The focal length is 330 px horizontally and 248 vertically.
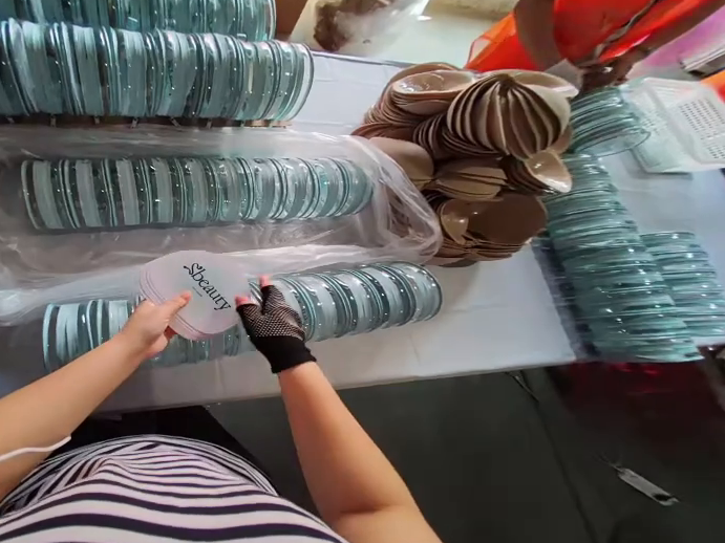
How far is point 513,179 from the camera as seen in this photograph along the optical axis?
0.937 meters

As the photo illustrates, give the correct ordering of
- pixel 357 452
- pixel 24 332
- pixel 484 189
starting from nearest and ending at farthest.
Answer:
pixel 357 452 < pixel 24 332 < pixel 484 189

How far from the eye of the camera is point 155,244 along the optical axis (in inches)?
21.62

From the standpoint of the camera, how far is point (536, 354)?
1011mm

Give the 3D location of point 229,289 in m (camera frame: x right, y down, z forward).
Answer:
(-0.168, 0.031, 0.429)

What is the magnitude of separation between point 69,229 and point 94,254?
75mm

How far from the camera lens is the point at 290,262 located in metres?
0.567

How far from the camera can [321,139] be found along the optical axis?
2.267 ft

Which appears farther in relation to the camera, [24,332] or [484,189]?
[484,189]

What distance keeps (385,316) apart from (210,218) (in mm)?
410

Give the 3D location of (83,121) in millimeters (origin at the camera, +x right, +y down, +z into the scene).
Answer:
(-438, -346, 441)

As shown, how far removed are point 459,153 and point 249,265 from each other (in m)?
0.563

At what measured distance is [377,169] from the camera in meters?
0.730

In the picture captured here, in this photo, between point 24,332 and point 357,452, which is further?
point 24,332

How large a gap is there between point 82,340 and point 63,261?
0.229 metres

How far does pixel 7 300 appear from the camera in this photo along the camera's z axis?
34.4 cm

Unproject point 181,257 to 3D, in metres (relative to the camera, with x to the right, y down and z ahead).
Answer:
(-0.226, -0.029, 0.396)

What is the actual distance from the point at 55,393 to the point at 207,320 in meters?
0.209

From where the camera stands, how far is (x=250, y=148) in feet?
2.174

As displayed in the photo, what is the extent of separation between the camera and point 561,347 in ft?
3.510

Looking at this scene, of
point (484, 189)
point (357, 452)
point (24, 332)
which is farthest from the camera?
point (484, 189)

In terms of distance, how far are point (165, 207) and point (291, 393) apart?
1.495 feet
